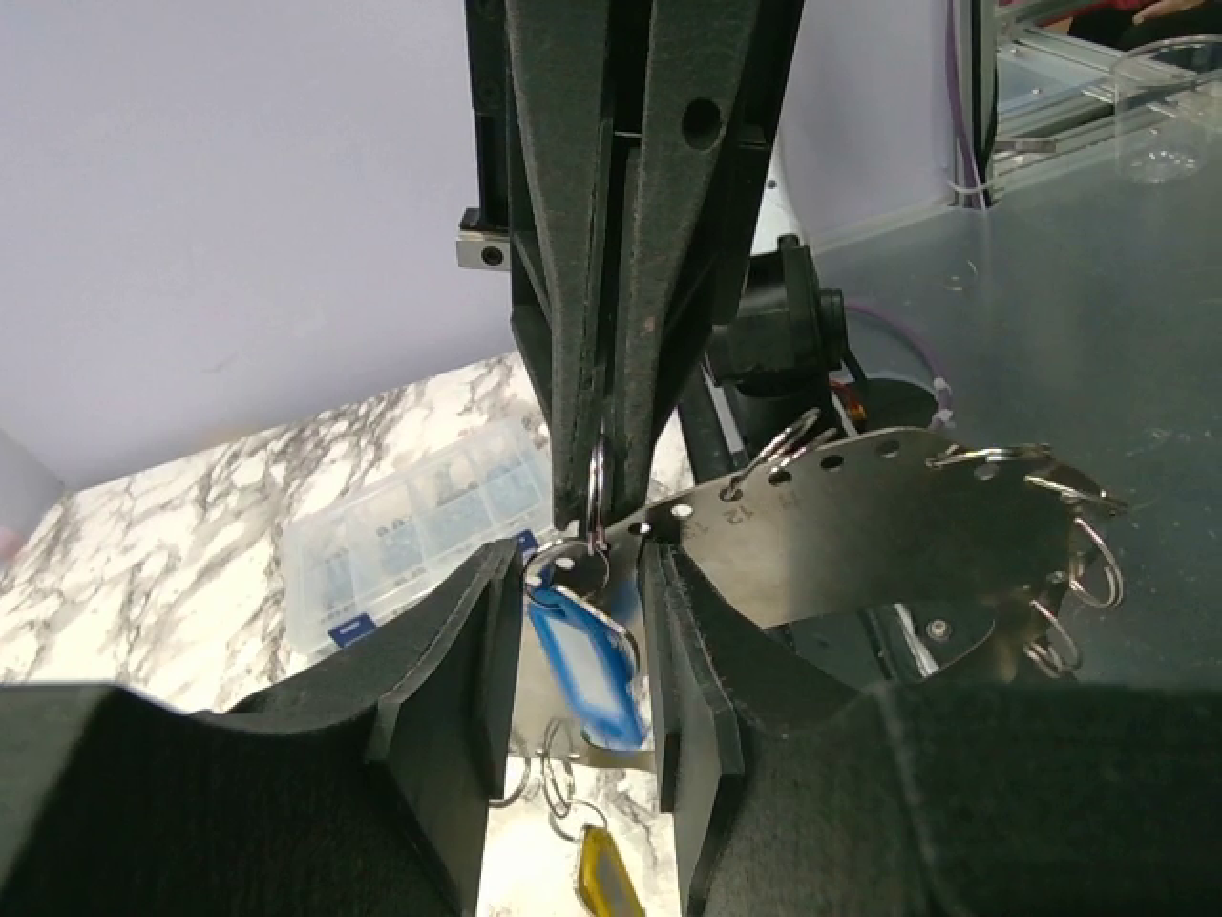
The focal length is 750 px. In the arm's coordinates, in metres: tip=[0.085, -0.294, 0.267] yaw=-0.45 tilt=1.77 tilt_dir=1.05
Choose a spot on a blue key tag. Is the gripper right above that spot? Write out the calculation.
Blue key tag: pixel (587, 648)
Going straight down, the gripper lands at: (602, 599)
Offset right in the image: about -0.007 m
Offset up in the image: about -0.002 m
Image right, in the arm's axes = (cos(yaw), sin(yaw)) = (cos(-0.45), sin(-0.45)) = (0.900, -0.435)
Image up, in the arm's axes = (-sin(yaw), cos(yaw)) = (0.435, 0.900)
Move = offset right * image right + offset up * image up = -0.007 * (0.900, -0.435) + (-0.002) * (0.435, 0.900) = (-0.007, 0.001) m
Target = tip + move = (0.085, -0.294) + (-0.007, 0.001) = (0.078, -0.293) m
Length of the move = sqrt((-0.007)^2 + 0.001^2) = 0.007 m
Lined up (within 0.02 m)? 0.007 < 0.02, so yes
